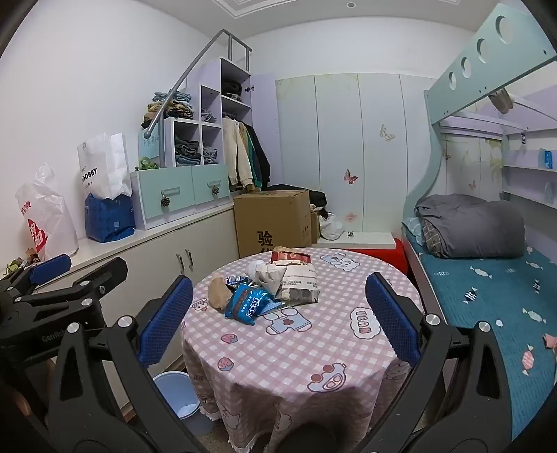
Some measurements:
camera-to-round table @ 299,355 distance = 29.5 cm
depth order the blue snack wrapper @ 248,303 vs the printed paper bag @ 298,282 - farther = the printed paper bag
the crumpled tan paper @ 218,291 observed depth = 43.7 cm
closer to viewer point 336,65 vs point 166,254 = point 166,254
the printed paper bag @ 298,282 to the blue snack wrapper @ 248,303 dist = 12.6 cm
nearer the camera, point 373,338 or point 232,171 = point 373,338
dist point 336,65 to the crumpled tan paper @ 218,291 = 204.7 cm
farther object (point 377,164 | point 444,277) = point 377,164
